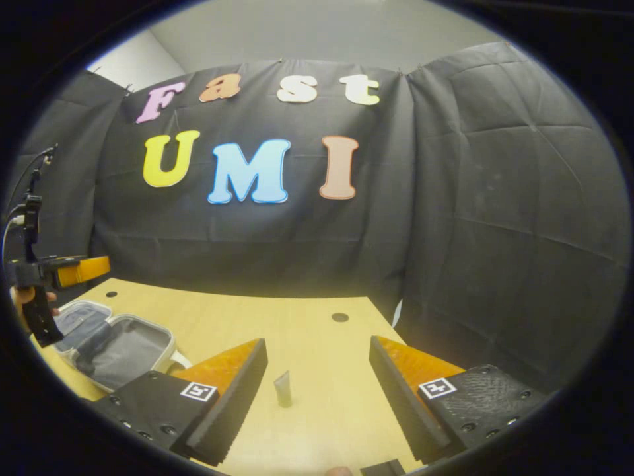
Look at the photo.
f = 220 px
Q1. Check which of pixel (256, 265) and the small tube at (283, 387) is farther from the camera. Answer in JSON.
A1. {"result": "pixel (256, 265)"}

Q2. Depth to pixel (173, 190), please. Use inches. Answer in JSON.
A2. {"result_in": 30.9}

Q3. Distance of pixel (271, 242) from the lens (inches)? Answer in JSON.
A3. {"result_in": 33.2}

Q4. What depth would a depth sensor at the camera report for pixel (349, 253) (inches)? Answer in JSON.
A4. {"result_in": 34.1}

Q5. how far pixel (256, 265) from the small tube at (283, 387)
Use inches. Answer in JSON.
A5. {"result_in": 25.9}

